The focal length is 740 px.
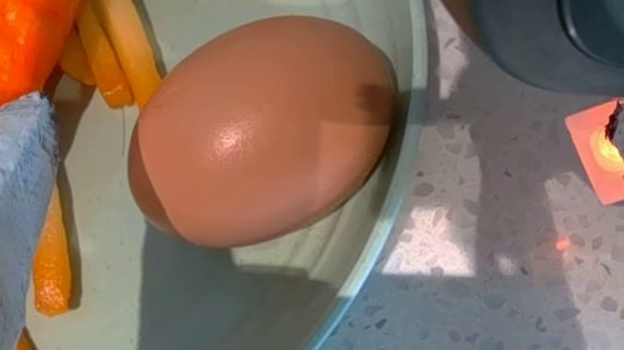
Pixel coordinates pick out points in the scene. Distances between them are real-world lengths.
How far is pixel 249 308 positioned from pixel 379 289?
0.03m

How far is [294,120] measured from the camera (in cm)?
15.1

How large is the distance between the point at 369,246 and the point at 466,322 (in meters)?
0.03

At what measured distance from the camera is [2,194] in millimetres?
99

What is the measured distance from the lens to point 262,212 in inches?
5.99

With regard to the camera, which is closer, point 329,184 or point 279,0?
point 329,184

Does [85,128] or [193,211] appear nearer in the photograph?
[193,211]

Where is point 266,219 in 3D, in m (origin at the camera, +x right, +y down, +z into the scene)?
(-0.010, 0.009, 0.154)

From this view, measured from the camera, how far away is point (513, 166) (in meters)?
0.18

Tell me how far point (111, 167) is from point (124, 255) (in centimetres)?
2.4

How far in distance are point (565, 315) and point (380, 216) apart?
1.87 inches

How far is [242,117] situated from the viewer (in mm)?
149

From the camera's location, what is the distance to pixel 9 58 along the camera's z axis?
0.16m

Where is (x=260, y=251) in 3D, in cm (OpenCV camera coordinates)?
(-1.2, 1.8, 17.4)

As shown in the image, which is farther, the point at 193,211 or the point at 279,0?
the point at 279,0

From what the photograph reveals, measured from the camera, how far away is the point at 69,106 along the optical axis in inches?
7.74

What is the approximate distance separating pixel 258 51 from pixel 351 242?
0.05 meters

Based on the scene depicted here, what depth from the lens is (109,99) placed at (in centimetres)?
19.1

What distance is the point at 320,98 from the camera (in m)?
0.15

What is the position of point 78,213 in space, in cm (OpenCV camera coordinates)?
(-6.0, 1.0, 18.6)

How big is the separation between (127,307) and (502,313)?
0.09 metres
